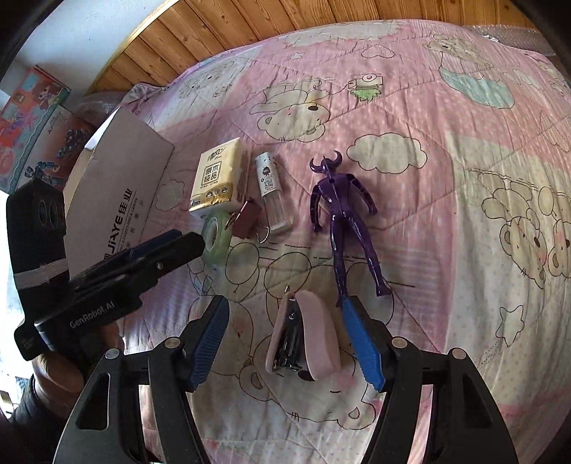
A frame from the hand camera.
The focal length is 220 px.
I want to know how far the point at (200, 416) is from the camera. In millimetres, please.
153 millimetres
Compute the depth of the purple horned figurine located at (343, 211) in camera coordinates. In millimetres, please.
149 millimetres
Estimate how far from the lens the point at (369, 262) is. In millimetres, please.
136 millimetres
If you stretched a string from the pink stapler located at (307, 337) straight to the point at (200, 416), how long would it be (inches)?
6.0 inches
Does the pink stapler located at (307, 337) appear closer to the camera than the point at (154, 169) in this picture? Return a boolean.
true
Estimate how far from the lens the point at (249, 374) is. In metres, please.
0.151 metres
